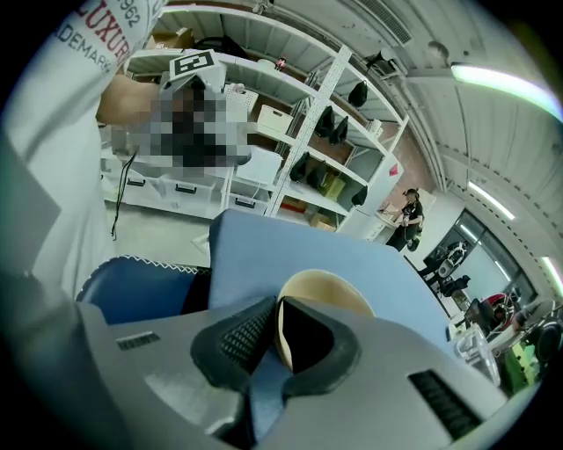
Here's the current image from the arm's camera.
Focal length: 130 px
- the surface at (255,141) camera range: 4.4 feet.
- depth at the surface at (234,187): 3.4 feet.
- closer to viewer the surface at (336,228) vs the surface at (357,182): The surface at (357,182).
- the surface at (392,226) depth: 7.1 feet.
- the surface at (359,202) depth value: 4.5 feet.
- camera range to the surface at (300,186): 4.9 feet.
